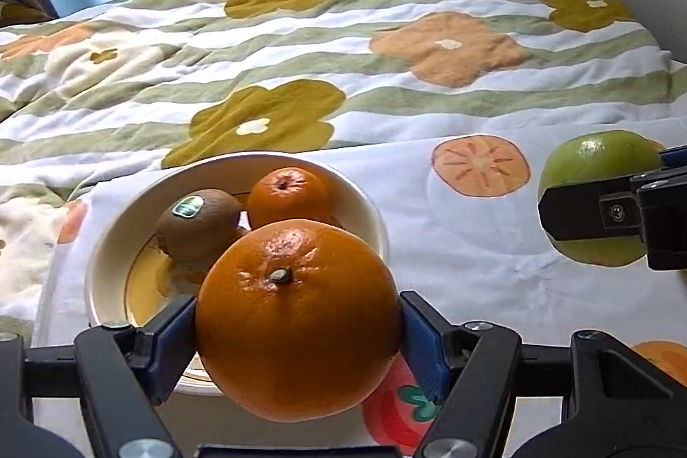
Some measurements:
Quick check: width of the large orange? Report lengths in meters. Number only. Answer: 0.053
Which is closer to the camera if you compare the bowl and the large orange? Answer: large orange
I'd like to know the distance between the bowl seen at (371, 223) and the large orange seen at (298, 324). Report lengths in meters. Number only. Answer: 0.217
